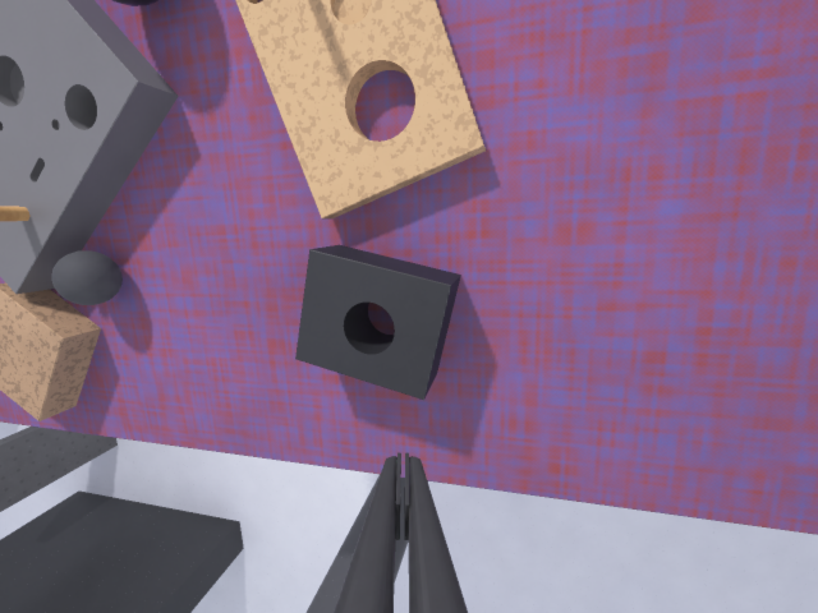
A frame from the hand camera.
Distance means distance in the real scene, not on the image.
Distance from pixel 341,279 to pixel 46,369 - 27 cm
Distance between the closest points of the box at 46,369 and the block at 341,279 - 20 cm
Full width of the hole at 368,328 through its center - 3 cm
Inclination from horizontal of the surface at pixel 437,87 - 0 deg
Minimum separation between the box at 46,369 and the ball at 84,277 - 3 cm
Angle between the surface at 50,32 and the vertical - 90 deg
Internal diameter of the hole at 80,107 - 3 cm
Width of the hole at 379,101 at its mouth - 4 cm
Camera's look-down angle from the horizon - 70 deg
